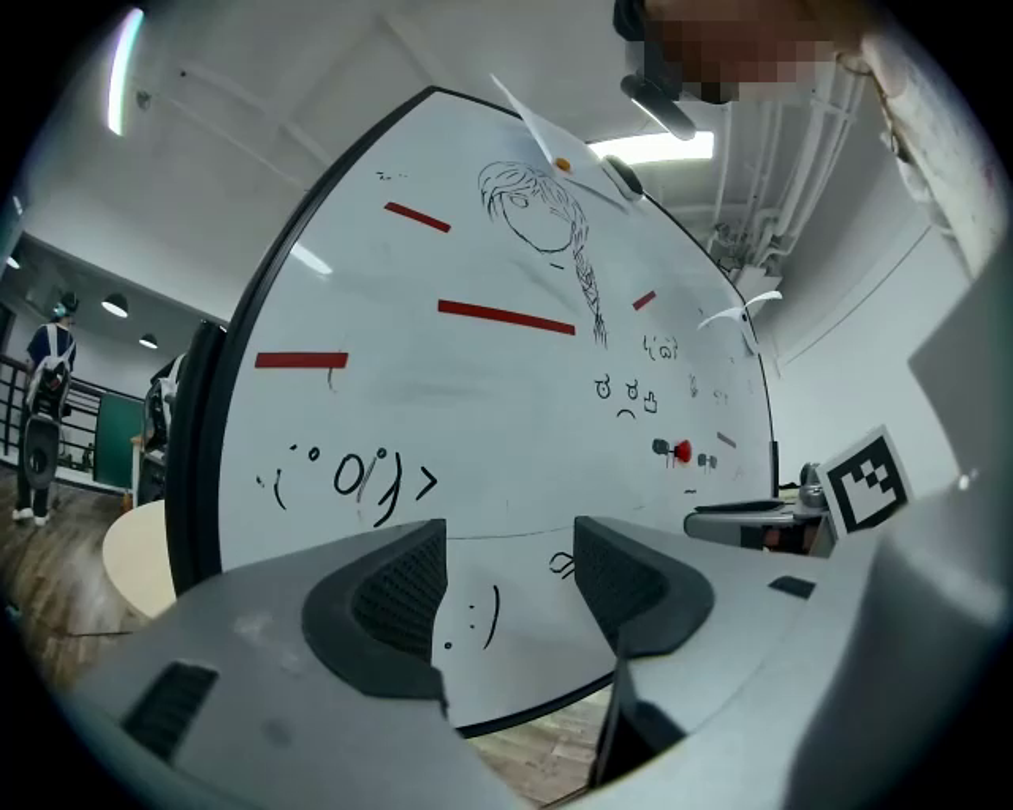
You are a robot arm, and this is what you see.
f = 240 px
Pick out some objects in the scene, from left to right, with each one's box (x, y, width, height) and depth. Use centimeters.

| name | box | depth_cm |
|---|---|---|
| whiteboard | [218, 92, 554, 636] | 17.8 |
| red round magnet | [674, 440, 18, 24] | 25.9 |

